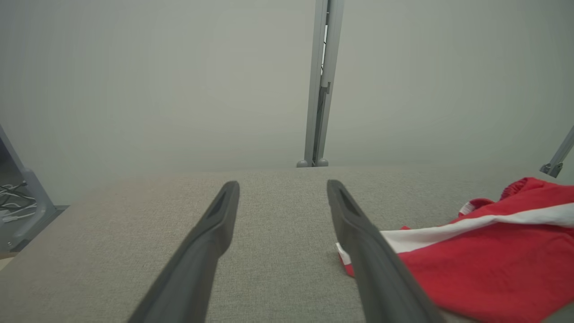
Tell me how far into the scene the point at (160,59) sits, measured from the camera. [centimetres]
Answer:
57.6 centimetres
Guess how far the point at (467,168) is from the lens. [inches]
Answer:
19.9 inches
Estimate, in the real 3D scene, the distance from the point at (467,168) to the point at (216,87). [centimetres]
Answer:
68.5 centimetres
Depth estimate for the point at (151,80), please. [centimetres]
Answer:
59.8 centimetres
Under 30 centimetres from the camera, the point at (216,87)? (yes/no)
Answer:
no
